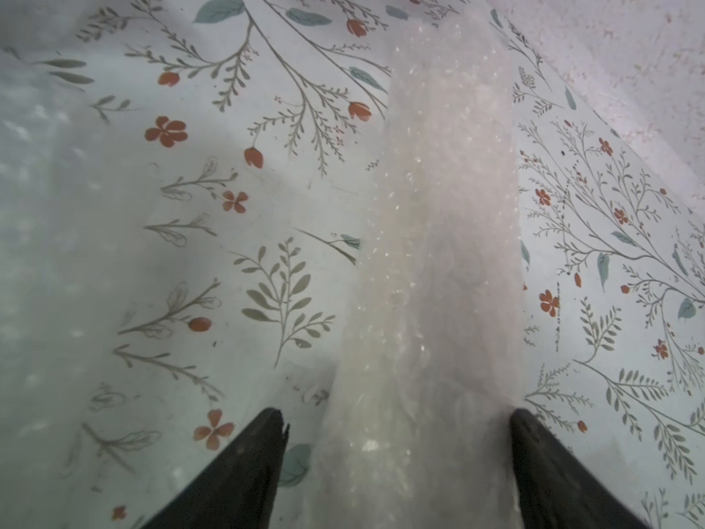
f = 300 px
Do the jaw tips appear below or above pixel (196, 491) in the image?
above
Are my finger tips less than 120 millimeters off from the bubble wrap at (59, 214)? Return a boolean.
false
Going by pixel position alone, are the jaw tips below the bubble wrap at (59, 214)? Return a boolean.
true
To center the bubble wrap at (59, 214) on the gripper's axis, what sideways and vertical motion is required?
left by 135 millimeters, up by 50 millimeters
